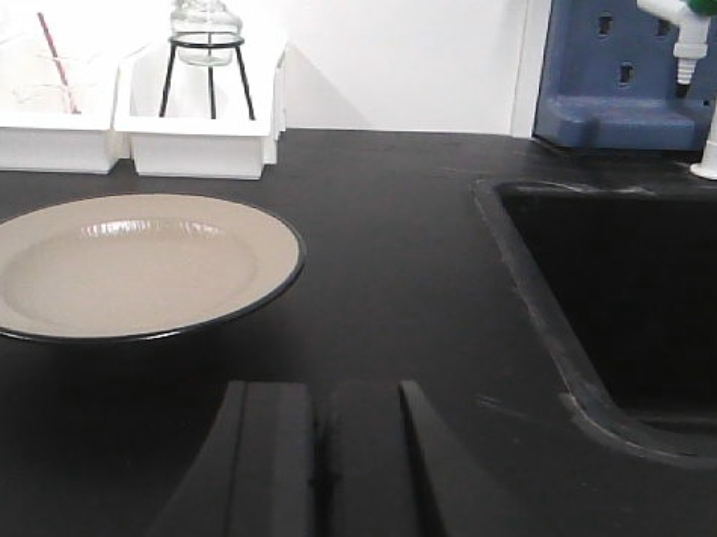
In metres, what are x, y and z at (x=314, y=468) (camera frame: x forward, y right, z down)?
(0.097, -0.006, 0.026)

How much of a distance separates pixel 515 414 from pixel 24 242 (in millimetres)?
343

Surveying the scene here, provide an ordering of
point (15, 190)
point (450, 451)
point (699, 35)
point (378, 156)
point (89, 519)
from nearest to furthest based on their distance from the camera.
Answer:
1. point (450, 451)
2. point (89, 519)
3. point (699, 35)
4. point (15, 190)
5. point (378, 156)

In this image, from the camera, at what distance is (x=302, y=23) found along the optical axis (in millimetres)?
909

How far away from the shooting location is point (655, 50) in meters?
0.902

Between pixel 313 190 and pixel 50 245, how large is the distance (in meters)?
0.291

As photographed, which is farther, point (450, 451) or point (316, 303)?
point (316, 303)

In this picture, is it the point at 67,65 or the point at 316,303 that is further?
the point at 67,65

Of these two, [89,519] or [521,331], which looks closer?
[89,519]

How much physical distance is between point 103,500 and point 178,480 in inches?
1.38

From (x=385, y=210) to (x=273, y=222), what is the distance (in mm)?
193

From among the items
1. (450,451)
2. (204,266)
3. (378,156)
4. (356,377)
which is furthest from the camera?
(378,156)

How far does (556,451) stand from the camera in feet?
1.316

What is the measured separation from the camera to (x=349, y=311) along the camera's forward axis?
52.9 centimetres

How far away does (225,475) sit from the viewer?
9.4 centimetres

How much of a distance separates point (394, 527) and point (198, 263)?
0.448 metres

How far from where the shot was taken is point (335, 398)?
11.3 cm

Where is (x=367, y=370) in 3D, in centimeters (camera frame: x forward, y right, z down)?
(46.2, 0.5, 6.3)

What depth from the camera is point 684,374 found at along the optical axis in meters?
0.861

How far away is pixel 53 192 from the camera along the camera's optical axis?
711 millimetres

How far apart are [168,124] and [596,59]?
51.4 centimetres

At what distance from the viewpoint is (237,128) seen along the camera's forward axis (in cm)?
73.1

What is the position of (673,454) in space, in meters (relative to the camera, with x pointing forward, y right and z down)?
(0.403, 0.162, 0.096)
